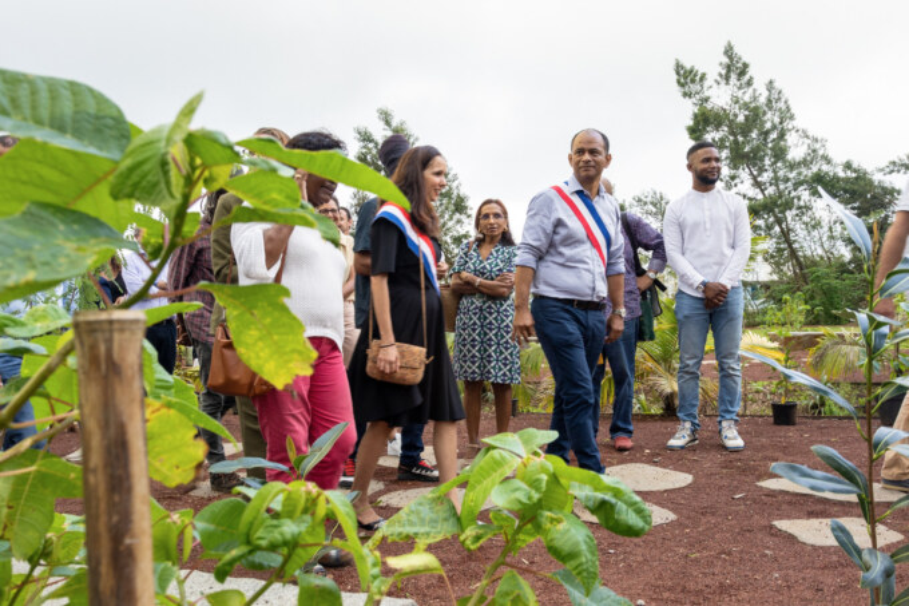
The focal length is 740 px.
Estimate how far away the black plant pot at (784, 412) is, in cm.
662.5
